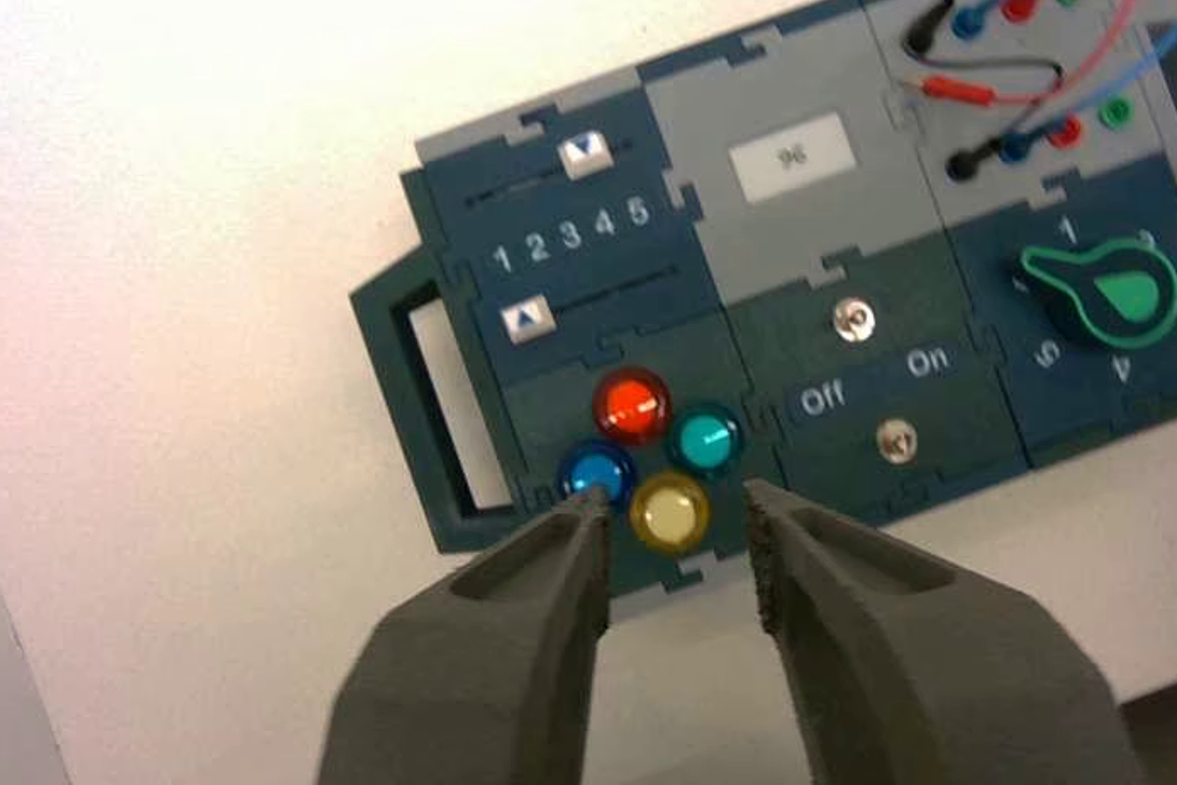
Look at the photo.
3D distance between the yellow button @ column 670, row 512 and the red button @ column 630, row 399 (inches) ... 1.9
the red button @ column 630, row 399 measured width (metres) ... 0.031
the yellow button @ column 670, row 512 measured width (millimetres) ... 34
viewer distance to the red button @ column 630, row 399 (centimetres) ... 30.0
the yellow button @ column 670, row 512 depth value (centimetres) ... 30.0
